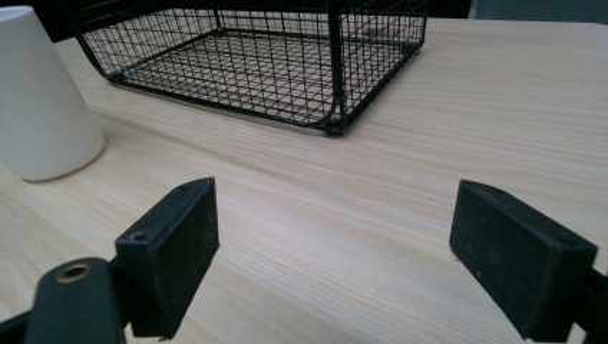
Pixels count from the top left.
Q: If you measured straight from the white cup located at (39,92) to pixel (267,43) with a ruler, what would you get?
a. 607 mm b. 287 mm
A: b.
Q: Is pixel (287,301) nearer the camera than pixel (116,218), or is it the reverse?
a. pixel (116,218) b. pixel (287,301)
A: b.
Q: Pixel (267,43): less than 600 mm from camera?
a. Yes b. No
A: a.
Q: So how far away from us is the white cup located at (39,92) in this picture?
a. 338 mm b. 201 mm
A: b.
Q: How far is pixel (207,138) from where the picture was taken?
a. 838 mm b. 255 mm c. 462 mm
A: b.
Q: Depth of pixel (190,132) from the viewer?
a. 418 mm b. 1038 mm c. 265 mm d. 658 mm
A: c.
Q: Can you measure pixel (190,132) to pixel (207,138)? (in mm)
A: 21 mm.
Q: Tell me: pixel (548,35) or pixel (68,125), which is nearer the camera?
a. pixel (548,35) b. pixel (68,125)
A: b.
